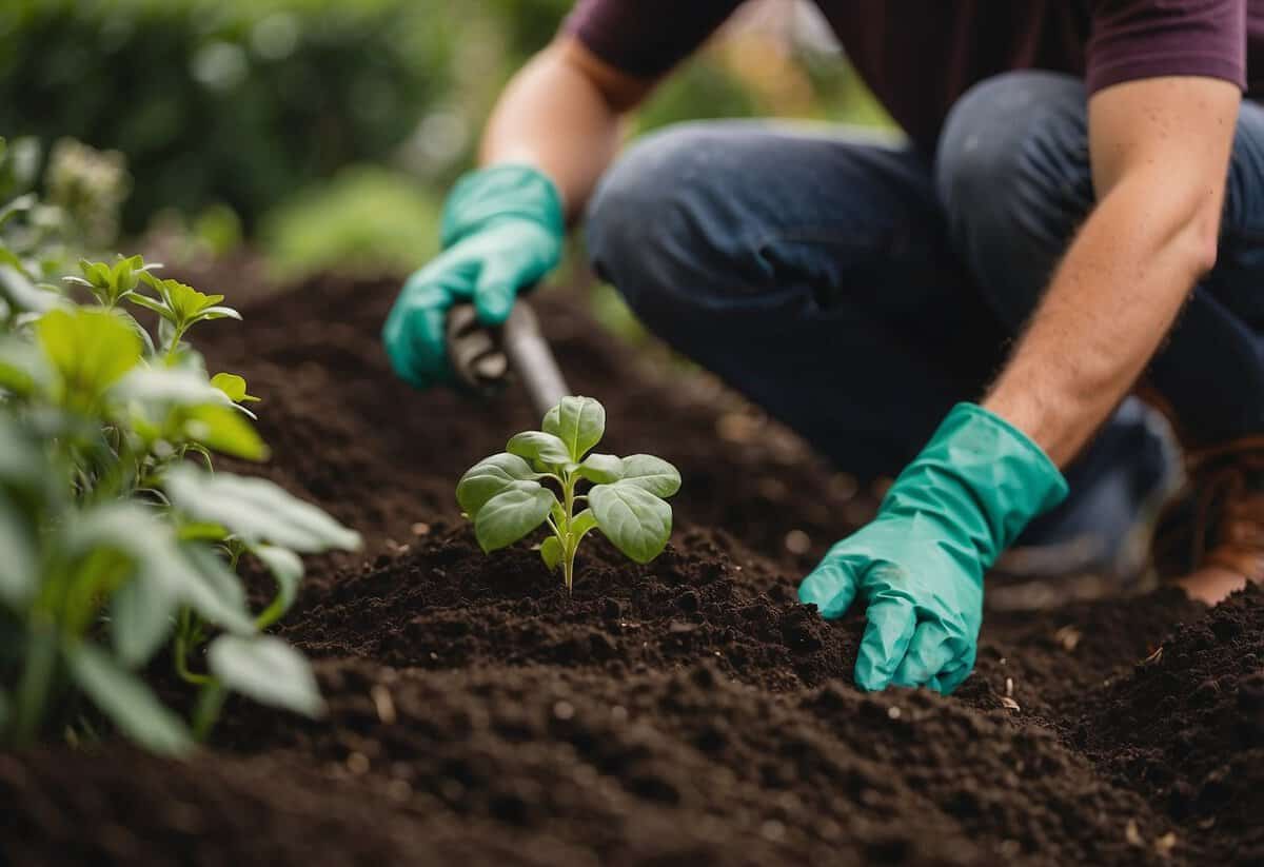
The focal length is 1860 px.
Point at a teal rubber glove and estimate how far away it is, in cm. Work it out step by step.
Pixel: (935, 550)
Opposite edges: (857, 684), (1009, 424)
Span in pixels = √((1009 - 857)² + (684 - 424)²) = 301 px
True span ≈ 21.8 cm
Distance = focal length · true span / span in pixels = 1860 · 21.8 / 301 = 134.7 cm
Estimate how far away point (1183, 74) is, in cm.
135.5
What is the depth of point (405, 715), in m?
1.035
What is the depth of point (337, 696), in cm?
104.0
